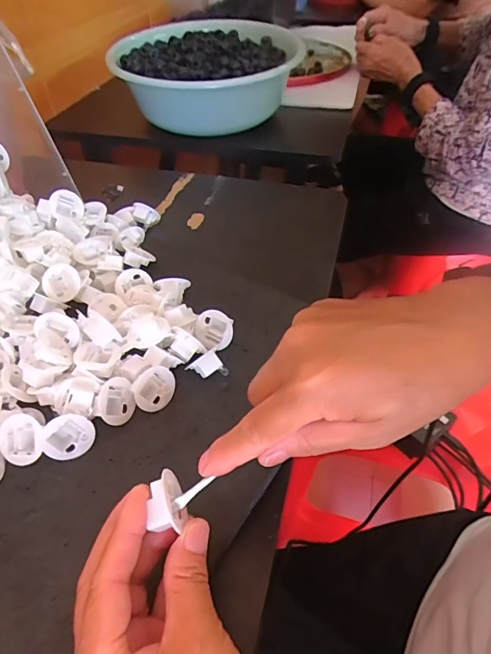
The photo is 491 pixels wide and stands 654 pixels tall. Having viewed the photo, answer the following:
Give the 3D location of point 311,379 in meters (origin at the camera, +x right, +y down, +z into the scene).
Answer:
(0.029, 0.023, 0.188)

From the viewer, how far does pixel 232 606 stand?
243mm

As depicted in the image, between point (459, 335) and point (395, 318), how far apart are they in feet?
0.096

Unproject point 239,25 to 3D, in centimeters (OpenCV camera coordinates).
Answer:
(-1.1, -52.0, 73.7)

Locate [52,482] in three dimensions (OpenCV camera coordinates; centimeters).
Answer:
(-12.7, 10.2, 28.1)

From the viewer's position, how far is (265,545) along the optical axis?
259 mm

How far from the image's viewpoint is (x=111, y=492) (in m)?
0.280

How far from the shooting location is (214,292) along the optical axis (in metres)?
0.403

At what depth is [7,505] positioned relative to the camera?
0.879 ft

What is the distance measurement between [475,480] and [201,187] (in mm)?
534

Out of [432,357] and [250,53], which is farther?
[250,53]

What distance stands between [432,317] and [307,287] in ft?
0.711

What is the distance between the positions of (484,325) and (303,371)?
8.9 centimetres

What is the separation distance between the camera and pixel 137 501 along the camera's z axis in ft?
0.707

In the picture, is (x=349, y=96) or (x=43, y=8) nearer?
(x=43, y=8)

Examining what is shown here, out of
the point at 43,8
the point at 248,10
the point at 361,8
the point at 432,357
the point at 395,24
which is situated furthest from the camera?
the point at 361,8

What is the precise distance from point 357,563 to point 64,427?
29.9cm

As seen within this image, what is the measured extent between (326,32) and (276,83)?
1.910ft

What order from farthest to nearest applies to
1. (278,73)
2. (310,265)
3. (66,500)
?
(278,73), (310,265), (66,500)

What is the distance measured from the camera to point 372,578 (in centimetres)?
39.2

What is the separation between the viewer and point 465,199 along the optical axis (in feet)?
2.622

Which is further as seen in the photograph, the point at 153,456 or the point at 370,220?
the point at 370,220

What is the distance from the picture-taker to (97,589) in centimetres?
18.4
